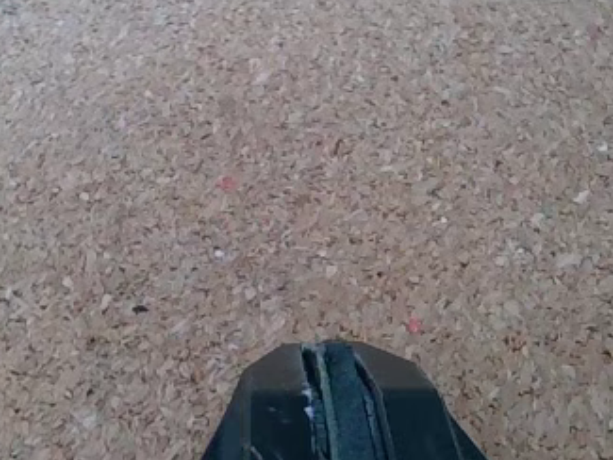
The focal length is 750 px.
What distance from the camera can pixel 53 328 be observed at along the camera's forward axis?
11.9cm

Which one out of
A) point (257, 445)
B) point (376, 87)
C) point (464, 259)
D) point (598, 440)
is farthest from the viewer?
point (376, 87)

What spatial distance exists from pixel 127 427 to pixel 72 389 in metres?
0.012

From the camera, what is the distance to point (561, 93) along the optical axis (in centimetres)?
14.5

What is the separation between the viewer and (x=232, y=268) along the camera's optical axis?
124 millimetres

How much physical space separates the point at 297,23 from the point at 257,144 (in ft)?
0.122

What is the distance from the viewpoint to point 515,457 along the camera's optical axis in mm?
99

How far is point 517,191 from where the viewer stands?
130 millimetres

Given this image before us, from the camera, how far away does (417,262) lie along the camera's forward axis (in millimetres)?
122

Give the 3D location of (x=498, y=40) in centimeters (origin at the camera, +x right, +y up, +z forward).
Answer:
(3.8, 3.8, 15.7)

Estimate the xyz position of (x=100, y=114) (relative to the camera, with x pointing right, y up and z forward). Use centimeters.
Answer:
(-4.2, 2.4, 15.3)

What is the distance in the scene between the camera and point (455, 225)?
0.126 metres

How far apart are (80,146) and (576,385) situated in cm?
10.0

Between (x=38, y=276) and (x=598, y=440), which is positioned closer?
(x=598, y=440)

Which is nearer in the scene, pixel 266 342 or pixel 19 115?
pixel 266 342

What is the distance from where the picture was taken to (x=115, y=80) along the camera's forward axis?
0.159 m

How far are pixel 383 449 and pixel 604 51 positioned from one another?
0.109 metres

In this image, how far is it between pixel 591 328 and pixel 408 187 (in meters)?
0.039

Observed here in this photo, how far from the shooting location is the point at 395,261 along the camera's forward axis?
12.2 cm

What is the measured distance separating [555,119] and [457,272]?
4.0 cm

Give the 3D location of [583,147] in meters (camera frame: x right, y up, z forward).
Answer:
(0.048, 0.014, 0.136)

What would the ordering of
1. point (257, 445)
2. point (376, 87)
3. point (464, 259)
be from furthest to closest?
1. point (376, 87)
2. point (464, 259)
3. point (257, 445)
